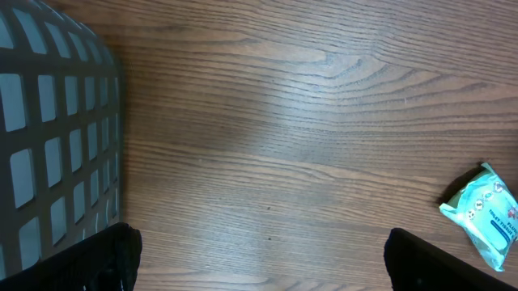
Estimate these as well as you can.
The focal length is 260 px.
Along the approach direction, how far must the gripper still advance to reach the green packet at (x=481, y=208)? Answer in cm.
Approx. 16.9 centimetres.
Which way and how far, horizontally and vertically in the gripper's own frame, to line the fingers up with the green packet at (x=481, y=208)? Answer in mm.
257 millimetres right; 126 millimetres down.
